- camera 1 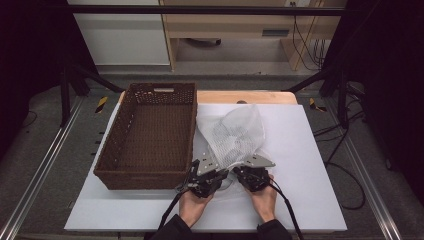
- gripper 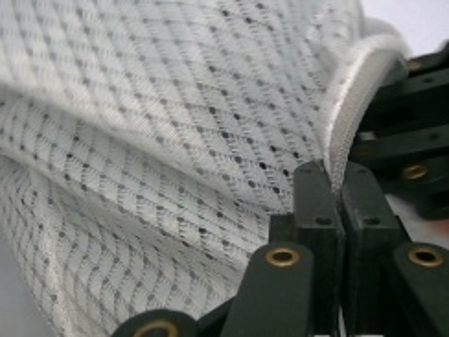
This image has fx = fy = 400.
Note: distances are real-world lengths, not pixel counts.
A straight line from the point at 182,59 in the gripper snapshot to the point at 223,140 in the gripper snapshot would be 32 mm long.
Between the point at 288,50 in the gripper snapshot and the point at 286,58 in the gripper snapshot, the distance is 3 mm.
